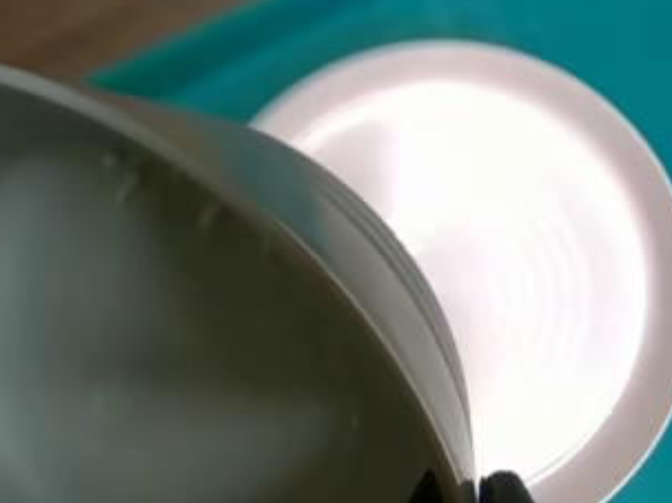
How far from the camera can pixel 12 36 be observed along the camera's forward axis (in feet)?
0.91

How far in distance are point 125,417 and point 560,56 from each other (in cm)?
21.1

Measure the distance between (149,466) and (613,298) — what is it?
188mm

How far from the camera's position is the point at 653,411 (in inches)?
10.23

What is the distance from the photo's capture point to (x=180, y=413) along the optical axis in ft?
0.48

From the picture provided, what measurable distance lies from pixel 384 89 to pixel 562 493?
167mm

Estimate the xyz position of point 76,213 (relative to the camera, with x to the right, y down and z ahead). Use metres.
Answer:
(-0.045, -0.007, 0.138)

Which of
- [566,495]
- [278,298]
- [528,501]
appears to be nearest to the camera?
[528,501]

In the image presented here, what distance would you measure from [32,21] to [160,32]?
4.3 cm

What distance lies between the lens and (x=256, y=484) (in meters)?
0.14

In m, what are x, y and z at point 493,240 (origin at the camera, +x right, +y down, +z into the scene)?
(0.061, -0.004, 0.271)

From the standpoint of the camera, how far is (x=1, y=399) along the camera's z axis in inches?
5.69

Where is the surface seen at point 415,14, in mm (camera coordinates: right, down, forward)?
(31, -91, 274)

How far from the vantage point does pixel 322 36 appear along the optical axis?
27.4 cm

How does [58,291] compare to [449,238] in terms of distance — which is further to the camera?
[449,238]

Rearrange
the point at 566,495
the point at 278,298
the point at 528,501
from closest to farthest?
the point at 528,501, the point at 278,298, the point at 566,495

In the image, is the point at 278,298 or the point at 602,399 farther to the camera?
the point at 602,399

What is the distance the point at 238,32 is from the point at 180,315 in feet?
0.50

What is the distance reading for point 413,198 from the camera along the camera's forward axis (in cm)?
27.1

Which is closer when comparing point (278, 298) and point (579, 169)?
point (278, 298)

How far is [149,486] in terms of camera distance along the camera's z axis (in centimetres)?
14.8

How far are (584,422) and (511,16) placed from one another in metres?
0.16

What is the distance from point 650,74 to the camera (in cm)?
27.4
